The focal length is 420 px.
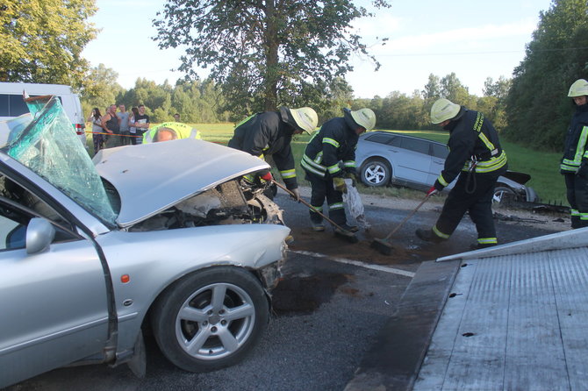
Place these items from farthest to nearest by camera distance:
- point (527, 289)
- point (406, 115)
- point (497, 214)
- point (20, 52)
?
point (406, 115) → point (20, 52) → point (497, 214) → point (527, 289)

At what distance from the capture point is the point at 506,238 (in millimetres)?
6023

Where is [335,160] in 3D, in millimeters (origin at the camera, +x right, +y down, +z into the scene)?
(549, -457, 5477)

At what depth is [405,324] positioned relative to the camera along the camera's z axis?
2656 mm

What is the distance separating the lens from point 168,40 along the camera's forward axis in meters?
14.1

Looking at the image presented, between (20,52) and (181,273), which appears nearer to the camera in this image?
(181,273)

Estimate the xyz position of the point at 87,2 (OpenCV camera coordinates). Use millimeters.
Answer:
(-10672, -9992, 21453)

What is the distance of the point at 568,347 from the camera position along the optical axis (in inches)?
75.9

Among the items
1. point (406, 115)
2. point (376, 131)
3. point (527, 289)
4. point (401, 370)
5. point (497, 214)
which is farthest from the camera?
point (406, 115)

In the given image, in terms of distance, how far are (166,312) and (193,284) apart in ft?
0.70

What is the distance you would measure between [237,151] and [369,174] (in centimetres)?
711

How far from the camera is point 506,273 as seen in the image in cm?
303

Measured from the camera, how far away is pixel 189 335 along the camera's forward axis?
2553 millimetres

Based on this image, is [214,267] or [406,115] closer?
[214,267]

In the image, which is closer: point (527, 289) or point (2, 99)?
point (527, 289)

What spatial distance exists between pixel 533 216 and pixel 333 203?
158 inches

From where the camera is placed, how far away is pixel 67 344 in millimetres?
2102

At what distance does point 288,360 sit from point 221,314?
59 centimetres

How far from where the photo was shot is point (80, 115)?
1214cm

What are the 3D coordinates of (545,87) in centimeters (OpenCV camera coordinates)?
(1890, -815, 3123)

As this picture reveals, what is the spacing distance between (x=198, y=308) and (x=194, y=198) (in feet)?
3.04

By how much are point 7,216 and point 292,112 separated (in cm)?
349

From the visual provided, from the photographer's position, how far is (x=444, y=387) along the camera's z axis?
1.90 metres
